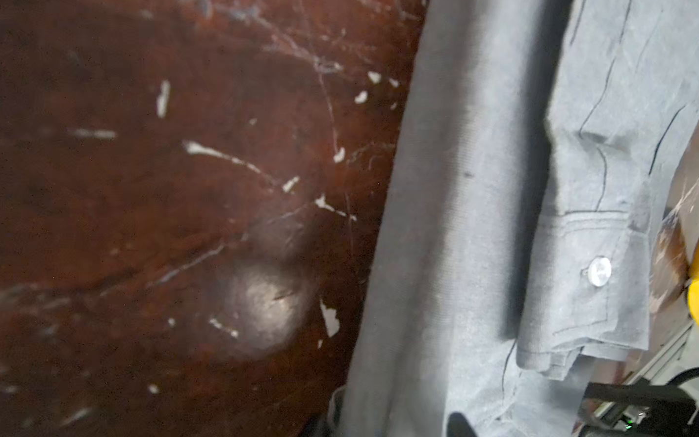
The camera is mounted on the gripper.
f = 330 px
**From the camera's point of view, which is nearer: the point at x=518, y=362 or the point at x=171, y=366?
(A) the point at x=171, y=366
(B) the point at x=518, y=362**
A

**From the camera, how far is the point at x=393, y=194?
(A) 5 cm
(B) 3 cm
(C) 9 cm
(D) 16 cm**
C

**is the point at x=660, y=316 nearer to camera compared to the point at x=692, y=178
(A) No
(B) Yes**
A

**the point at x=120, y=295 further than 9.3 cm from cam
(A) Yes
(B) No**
B

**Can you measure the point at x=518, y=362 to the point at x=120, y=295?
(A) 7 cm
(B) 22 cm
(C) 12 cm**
C

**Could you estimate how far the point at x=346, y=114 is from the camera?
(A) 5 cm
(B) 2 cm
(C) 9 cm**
C

